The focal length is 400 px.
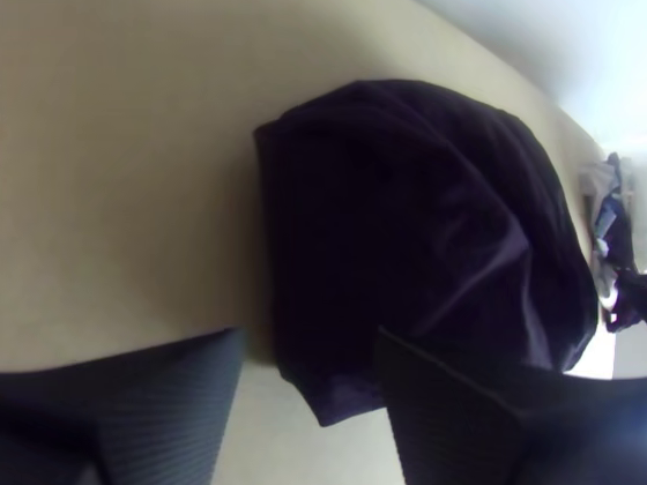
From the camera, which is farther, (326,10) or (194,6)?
(326,10)

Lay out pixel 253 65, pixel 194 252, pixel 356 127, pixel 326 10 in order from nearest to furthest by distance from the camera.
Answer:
pixel 356 127 < pixel 194 252 < pixel 253 65 < pixel 326 10

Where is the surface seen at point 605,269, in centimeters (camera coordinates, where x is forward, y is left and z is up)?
(59.6, -51.7, -5.1)

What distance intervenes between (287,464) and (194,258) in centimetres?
15.3

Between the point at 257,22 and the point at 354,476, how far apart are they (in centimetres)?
35.4

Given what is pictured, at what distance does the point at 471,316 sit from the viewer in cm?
20.1

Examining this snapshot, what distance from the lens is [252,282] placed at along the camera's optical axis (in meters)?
0.24

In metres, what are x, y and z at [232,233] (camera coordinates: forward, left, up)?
(0.239, 0.055, 0.005)

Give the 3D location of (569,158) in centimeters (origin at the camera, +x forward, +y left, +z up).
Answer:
(57.9, -42.1, 14.1)

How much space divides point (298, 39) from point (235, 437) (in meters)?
0.29

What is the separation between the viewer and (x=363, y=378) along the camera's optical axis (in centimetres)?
20.4

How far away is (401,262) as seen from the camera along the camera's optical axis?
18.9 cm

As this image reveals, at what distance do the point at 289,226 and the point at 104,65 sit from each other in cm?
15.2

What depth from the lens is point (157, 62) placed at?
0.22 metres

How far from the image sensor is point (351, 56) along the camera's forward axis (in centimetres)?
31.0

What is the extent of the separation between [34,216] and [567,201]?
26.28 inches

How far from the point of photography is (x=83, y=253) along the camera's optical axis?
18.7 centimetres

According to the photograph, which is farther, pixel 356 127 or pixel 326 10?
pixel 326 10

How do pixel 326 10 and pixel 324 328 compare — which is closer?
pixel 324 328

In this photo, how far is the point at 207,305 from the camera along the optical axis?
225 mm

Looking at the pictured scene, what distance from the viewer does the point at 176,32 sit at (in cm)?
22.5

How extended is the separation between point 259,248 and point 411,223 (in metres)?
0.10

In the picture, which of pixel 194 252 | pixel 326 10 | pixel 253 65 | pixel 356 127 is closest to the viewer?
pixel 356 127
